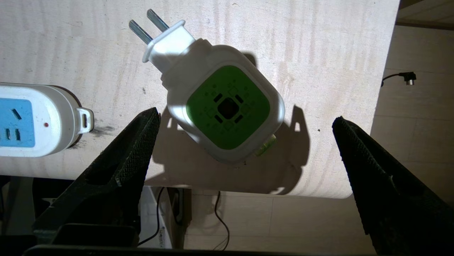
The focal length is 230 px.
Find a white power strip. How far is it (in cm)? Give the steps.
Position in the image: (33, 121)
Edges: (47, 85), (47, 155)
Apparent span = 155 − 85 = 70 px
Actual span ≈ 5.4 cm
Depth = focal length × actual span ÷ apparent span = 230 × 5.4 ÷ 70 = 17.7 cm
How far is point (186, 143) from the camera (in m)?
0.213
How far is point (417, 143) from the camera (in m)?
1.092
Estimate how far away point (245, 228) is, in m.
1.171
